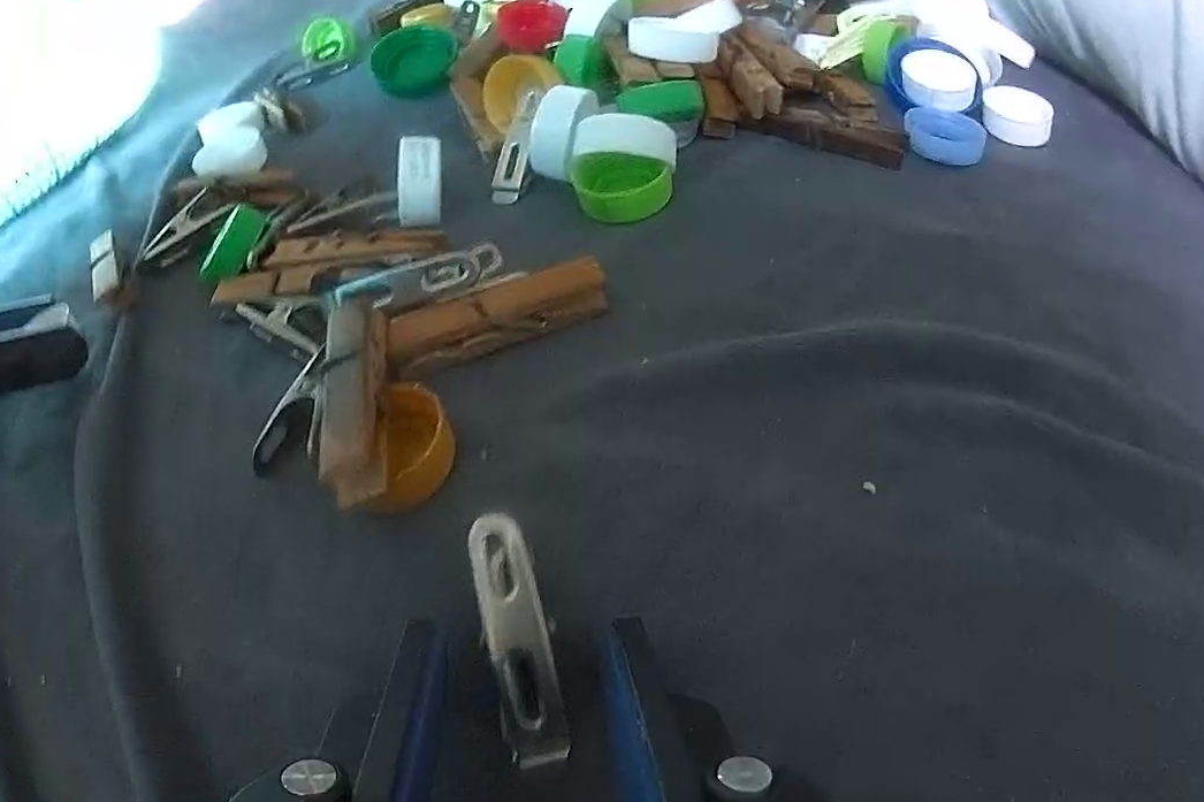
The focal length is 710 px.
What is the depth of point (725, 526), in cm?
13.5
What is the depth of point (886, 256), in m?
0.17
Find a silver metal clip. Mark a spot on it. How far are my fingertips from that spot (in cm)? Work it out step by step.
Where the fingertips would meet: pixel (521, 655), depth ≈ 12.9 cm
Silver metal clip: pixel (515, 641), depth ≈ 12.0 cm
Ahead = object depth - fingertip depth = 12.0 - 12.9 = -0.9 cm
Right of the fingertips ≈ -0.1 cm
Down from the fingertips ≈ -0.5 cm
Straight-line distance = √(ahead² + right² + down²) = √((-0.9)² + (-0.1)² + (-0.5)²) = 1.0 cm
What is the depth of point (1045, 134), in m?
0.19
